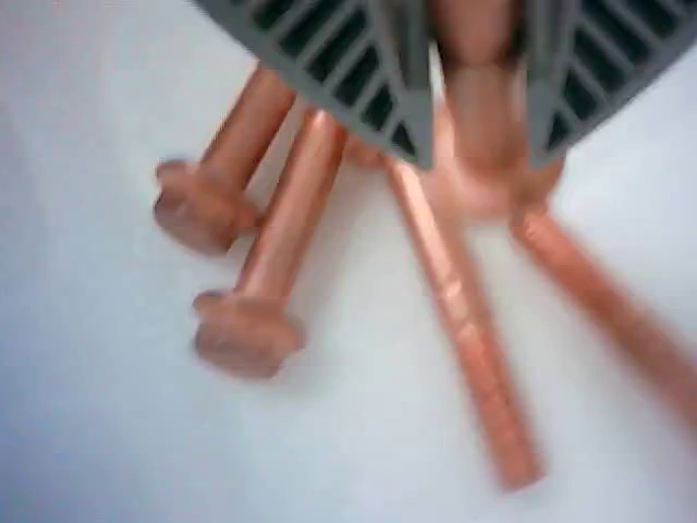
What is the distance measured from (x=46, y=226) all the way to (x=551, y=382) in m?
0.240

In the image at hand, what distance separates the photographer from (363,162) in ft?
0.679

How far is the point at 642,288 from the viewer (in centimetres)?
21.8

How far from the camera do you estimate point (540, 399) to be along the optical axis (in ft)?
0.745

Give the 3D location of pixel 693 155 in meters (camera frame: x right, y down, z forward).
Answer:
(0.142, -0.043, 0.202)

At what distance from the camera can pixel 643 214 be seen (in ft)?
0.688

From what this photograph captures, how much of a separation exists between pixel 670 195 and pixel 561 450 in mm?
122

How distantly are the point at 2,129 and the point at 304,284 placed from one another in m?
0.145

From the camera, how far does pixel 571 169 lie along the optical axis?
0.206 meters

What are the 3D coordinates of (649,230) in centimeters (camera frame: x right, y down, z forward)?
(12.9, -1.3, 21.1)

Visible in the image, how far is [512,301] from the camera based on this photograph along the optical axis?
0.724ft

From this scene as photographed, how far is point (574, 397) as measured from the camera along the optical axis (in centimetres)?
22.6

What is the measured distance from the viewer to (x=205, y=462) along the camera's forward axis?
0.810 ft
